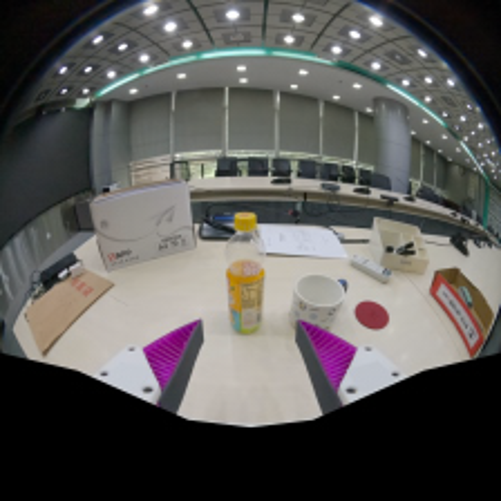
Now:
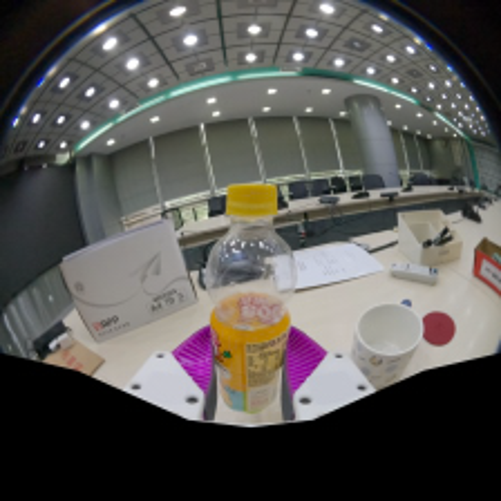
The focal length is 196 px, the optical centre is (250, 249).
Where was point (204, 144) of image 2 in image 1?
[225, 106]
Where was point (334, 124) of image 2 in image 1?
[358, 116]
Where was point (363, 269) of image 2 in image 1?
[329, 252]
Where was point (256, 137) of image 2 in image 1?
[278, 110]
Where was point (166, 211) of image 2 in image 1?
[175, 162]
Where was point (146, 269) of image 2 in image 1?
[162, 216]
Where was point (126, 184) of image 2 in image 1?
[140, 131]
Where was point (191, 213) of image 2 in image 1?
[199, 168]
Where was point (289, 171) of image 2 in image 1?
[303, 149]
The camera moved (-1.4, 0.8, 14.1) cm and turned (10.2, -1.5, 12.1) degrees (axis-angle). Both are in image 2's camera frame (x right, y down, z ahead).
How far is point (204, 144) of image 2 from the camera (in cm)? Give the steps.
Match in image 1: (225, 106)
Lens distortion: too large to triangulate
Depth by eye ≈ 450.2 cm
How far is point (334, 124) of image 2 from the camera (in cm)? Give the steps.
Match in image 1: (358, 116)
Lens distortion: too large to triangulate
Depth by eye ≈ 502.4 cm
